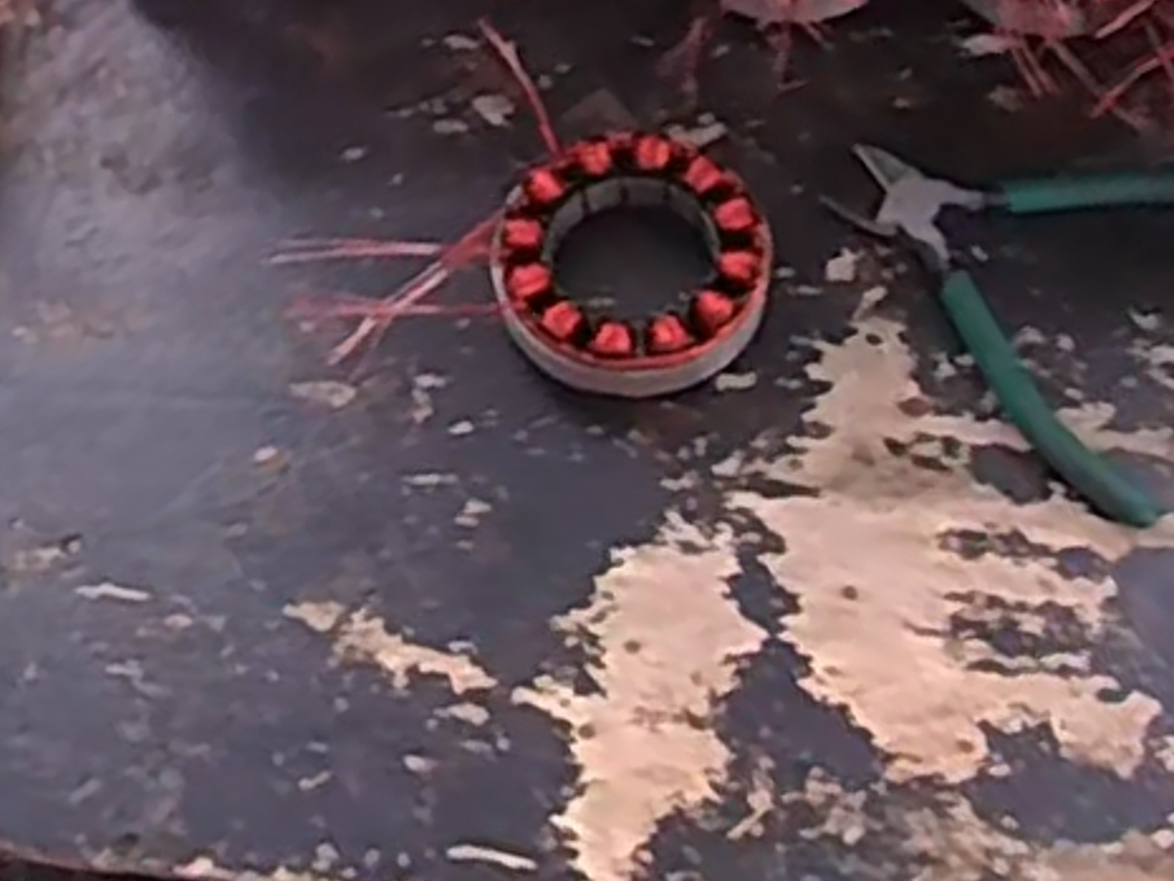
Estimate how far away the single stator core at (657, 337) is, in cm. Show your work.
Edge pixels: (488, 260), (774, 260)
Real span ≈ 9.4 cm
Span in pixels = 774 - 488 = 286 px
Focal length ≈ 1560 px
Distance from the camera = focal length × real span / span in pixels = 1560 × 9.4 / 286 = 51.3 cm
